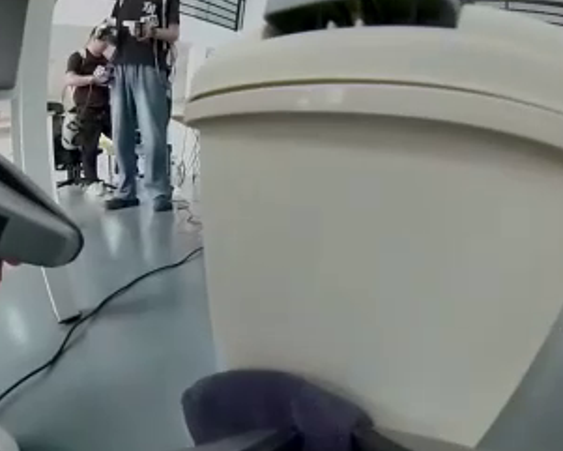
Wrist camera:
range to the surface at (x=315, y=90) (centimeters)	8.6
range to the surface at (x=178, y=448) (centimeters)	30.2
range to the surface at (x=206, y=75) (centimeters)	11.5
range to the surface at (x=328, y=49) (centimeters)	8.2
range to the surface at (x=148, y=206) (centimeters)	200.7
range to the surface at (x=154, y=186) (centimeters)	203.4
